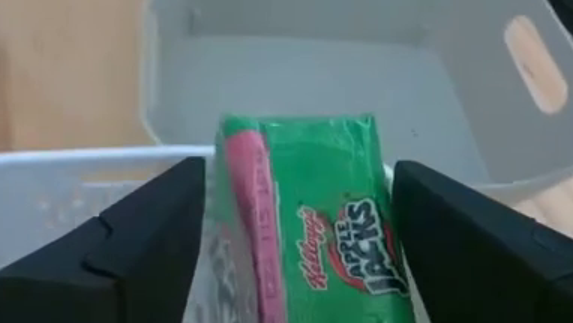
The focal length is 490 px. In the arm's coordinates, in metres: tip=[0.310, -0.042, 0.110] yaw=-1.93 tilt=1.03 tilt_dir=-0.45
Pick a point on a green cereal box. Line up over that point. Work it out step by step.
Green cereal box: at (311, 248)
Where the gripper would land: (310, 175)
Gap right in the picture: about -0.002 m
Gap up in the picture: about -0.019 m
Picture right, in the arm's axes = (cos(yaw), sin(yaw)) = (cos(-1.93), sin(-1.93)) = (-0.352, -0.936)
Picture up, in the arm's axes = (-sin(yaw), cos(yaw)) = (0.936, -0.352)
Move = gap right * picture right + gap up * picture up = -0.002 * (-0.352, -0.936) + (-0.019) * (0.936, -0.352) = (-0.017, 0.009) m
Goal = tip + move = (0.310, -0.042) + (-0.017, 0.009) = (0.293, -0.033) m
Length of the move = sqrt((-0.017)^2 + 0.009^2) = 0.019 m
Lined up already (within 0.02 m)? 0.019 < 0.02, so yes
